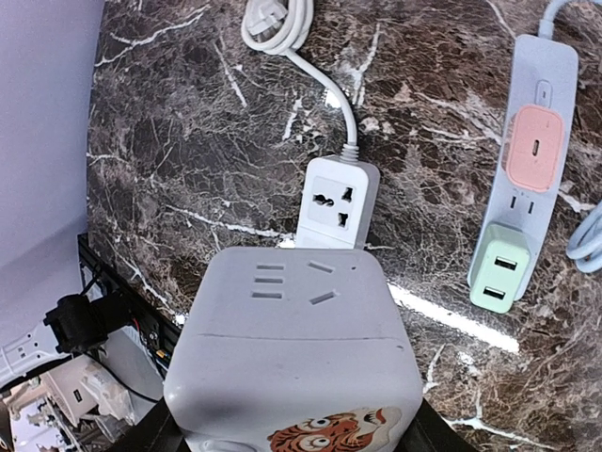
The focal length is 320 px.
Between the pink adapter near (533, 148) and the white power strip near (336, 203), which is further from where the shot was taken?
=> white power strip
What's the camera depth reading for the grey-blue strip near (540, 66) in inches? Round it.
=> 6
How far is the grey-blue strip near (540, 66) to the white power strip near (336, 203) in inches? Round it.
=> 7
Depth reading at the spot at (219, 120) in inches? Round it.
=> 12
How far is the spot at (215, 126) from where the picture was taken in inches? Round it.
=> 13
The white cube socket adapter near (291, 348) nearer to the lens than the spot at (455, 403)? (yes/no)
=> Yes.
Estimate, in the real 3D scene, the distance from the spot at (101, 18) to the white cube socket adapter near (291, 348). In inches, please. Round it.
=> 25
